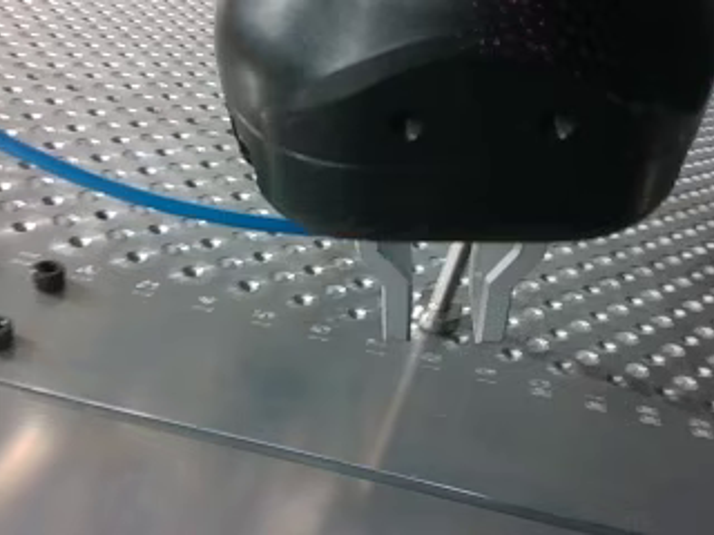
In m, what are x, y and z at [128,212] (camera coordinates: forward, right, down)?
(0.264, -0.087, -0.021)

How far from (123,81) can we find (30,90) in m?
0.047

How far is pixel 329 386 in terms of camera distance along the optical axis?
213 mm

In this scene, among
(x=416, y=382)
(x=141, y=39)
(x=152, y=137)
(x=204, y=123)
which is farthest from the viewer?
(x=141, y=39)

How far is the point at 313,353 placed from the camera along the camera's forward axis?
22.3 centimetres

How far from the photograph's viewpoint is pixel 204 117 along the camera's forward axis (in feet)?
1.143

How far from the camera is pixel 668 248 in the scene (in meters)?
0.347

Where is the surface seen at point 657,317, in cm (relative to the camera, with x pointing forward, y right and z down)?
(29.1, 13.1, 2.2)

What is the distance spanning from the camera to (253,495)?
0.176 metres

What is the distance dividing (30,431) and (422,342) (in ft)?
0.411

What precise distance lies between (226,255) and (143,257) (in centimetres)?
2.9

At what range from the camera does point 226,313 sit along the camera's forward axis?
23.0cm

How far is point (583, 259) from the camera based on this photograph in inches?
12.45

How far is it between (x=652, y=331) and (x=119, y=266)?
0.698ft

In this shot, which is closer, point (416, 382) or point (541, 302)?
point (416, 382)

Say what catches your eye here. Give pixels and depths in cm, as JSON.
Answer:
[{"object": "thin metal post", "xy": [449, 279], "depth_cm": 24.0}]

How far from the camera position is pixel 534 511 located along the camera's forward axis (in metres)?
0.192

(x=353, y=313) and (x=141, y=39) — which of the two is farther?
(x=141, y=39)
